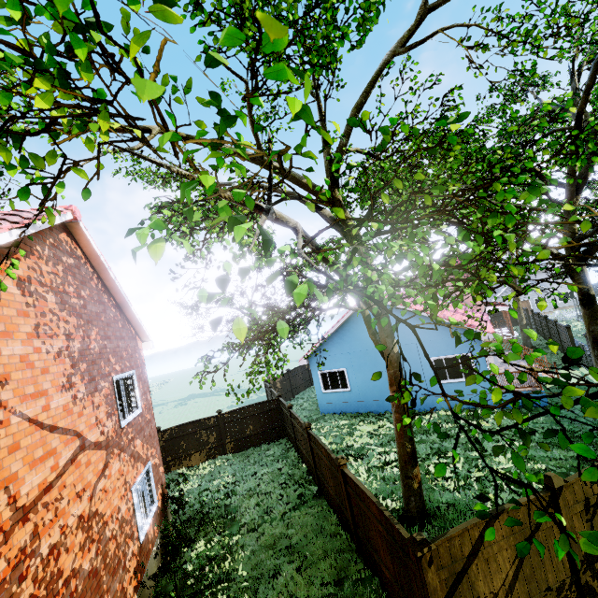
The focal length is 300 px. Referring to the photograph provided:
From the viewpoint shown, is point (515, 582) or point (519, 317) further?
point (519, 317)

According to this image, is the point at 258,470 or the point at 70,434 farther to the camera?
the point at 258,470

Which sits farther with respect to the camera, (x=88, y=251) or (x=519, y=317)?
(x=519, y=317)

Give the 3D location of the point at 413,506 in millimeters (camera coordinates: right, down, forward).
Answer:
(3200, 5812, 8359)

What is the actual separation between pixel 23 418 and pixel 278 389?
20892mm

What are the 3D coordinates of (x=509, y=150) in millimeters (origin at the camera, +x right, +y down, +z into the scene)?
(3193, -2244, 4531)

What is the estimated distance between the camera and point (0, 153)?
2.34 m

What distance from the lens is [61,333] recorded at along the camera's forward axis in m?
6.04

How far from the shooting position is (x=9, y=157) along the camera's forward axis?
2.36 m

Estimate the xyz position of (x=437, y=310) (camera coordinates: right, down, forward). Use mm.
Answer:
(1270, 107, 2736)

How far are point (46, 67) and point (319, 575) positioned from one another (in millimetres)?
9910

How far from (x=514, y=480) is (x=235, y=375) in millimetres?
54094

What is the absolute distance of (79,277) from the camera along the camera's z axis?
24.2 ft

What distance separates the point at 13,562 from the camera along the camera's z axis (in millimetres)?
3852

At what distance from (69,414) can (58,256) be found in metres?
3.36

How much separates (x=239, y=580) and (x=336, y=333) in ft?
42.6

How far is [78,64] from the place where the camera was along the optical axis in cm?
208

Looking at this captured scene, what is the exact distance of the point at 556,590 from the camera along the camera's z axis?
5051 mm

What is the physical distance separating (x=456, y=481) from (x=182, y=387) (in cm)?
5132

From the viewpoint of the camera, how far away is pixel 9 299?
4.75m

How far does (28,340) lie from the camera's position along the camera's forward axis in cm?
500

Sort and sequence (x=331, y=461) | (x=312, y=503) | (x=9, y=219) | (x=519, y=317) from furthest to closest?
(x=519, y=317)
(x=312, y=503)
(x=331, y=461)
(x=9, y=219)

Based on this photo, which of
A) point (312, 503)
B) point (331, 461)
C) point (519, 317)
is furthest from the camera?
point (519, 317)
